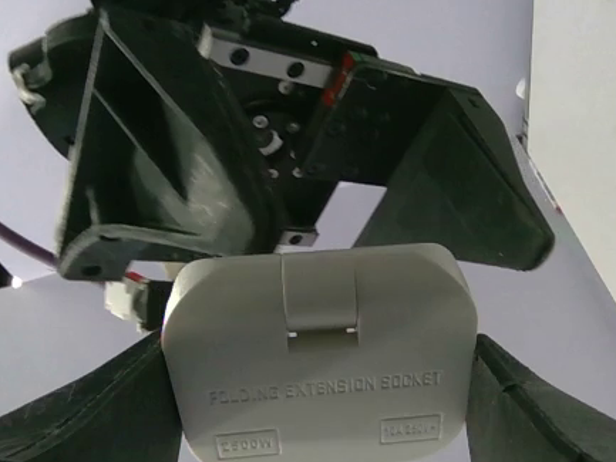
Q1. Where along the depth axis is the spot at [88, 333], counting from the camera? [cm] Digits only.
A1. 104

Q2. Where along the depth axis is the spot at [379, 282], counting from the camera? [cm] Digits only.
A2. 12

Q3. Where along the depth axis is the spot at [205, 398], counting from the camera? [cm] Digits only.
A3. 13

